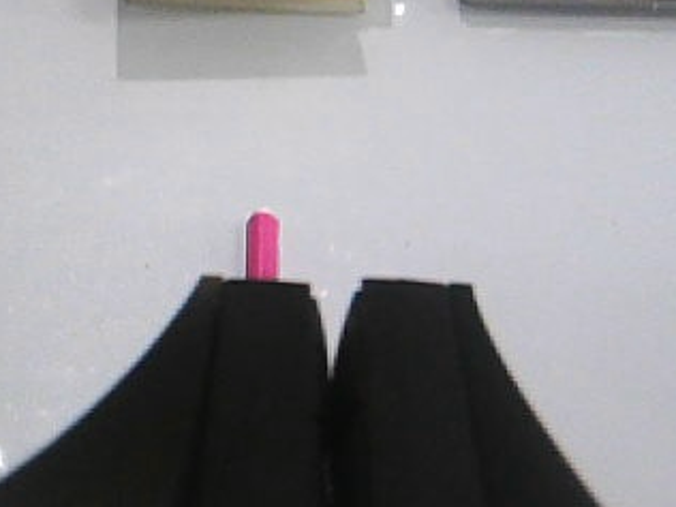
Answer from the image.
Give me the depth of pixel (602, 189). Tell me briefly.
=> The range from the camera to pixel (602, 189) is 56.7 cm.
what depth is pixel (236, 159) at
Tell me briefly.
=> Pixel (236, 159) lies at roughly 56.7 cm from the camera.
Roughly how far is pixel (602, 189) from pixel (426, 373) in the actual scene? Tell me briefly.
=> The distance from pixel (602, 189) to pixel (426, 373) is 48.8 cm.
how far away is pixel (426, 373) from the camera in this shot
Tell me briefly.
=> From where the picture was taken, pixel (426, 373) is about 10.0 cm away.
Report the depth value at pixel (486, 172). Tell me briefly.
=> From where the picture was taken, pixel (486, 172) is about 57.1 cm away.
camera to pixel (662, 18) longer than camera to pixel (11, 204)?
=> yes
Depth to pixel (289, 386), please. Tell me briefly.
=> Pixel (289, 386) lies at roughly 9.9 cm from the camera.
